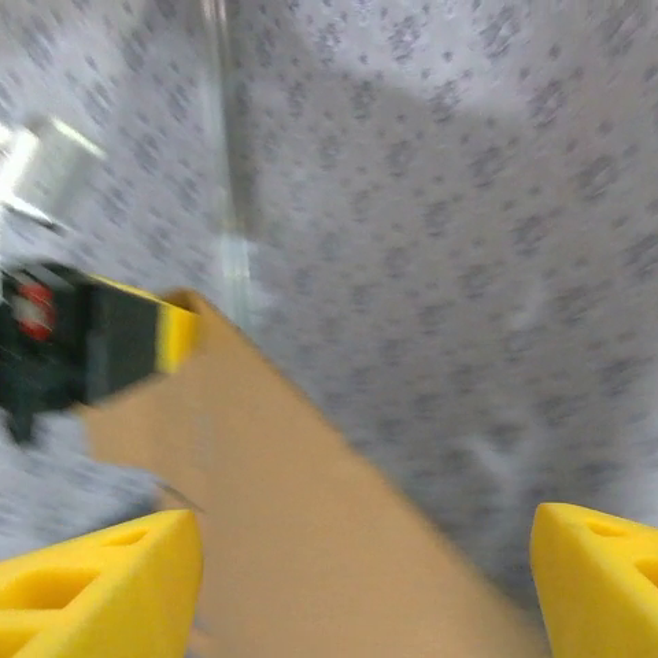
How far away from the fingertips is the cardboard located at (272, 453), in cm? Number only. 19.7
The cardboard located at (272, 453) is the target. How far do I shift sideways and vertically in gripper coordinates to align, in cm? 4.7 left, then 10.7 down
